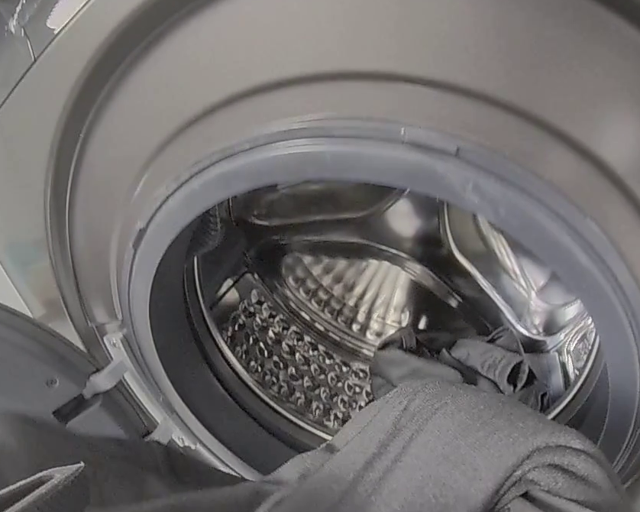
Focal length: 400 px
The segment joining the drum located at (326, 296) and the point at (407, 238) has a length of 159mm.
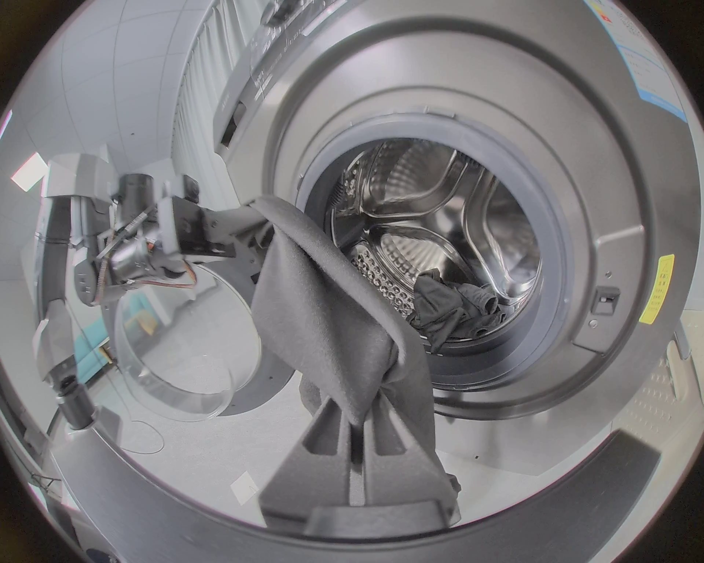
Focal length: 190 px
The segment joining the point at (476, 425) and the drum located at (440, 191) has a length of 437mm.
